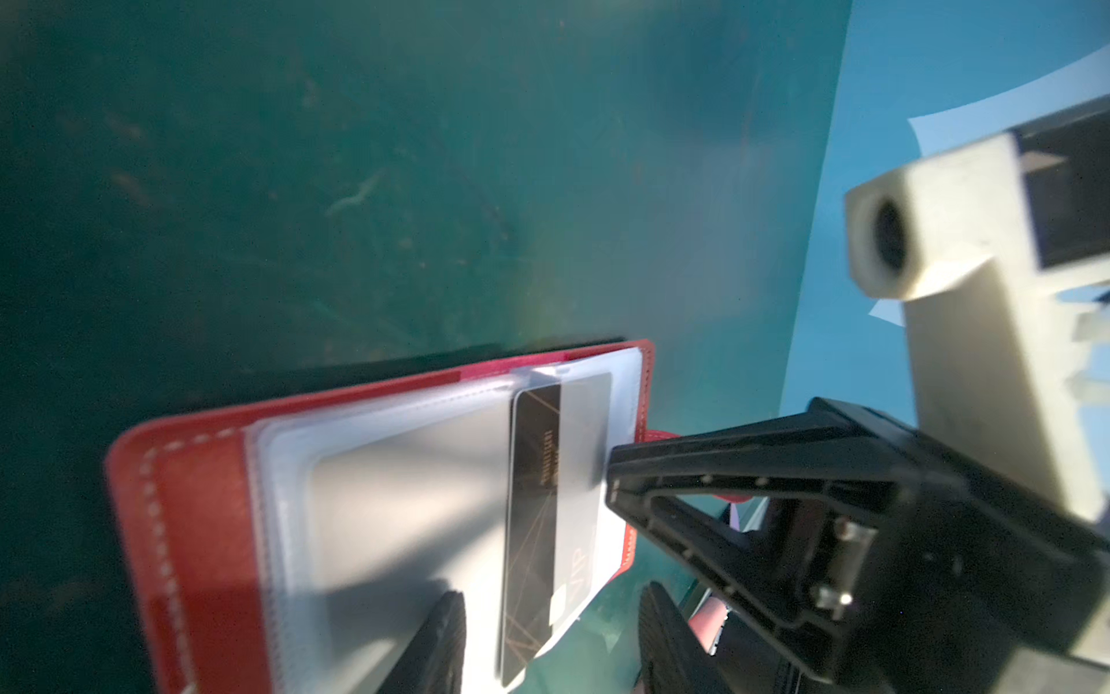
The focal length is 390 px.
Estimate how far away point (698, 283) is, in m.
0.211
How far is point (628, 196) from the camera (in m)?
0.142
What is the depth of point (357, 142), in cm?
7.0
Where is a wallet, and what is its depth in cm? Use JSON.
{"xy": [210, 475], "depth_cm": 6.1}
